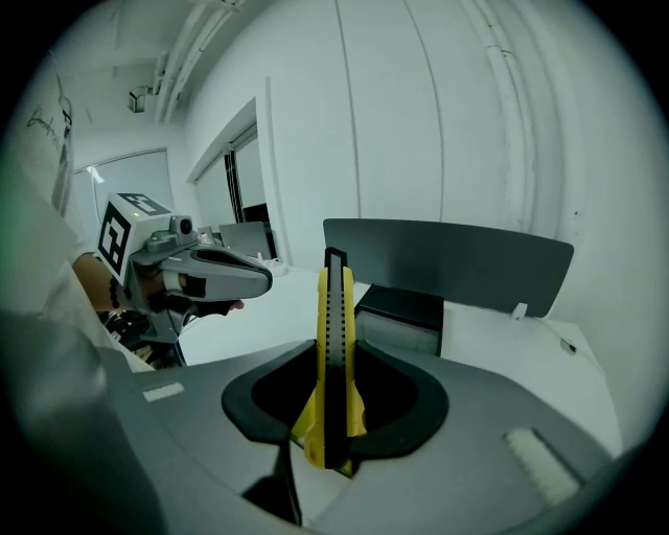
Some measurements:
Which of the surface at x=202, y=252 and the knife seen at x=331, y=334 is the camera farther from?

In this photo, of the surface at x=202, y=252 and the knife seen at x=331, y=334, the more distant one is the surface at x=202, y=252.

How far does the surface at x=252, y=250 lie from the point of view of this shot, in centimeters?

The surface at x=252, y=250 sits 98.3 cm from the camera.

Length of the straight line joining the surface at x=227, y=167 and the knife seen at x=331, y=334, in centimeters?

Taking depth into account, the surface at x=227, y=167 and the knife seen at x=331, y=334 are 184.6 cm apart.

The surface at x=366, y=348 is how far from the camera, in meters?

The estimated depth of the surface at x=366, y=348 from the camera is 0.095 m.

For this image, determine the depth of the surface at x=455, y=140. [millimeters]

The camera sees the surface at x=455, y=140 at a depth of 335 mm.

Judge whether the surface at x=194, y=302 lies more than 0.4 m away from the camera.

No

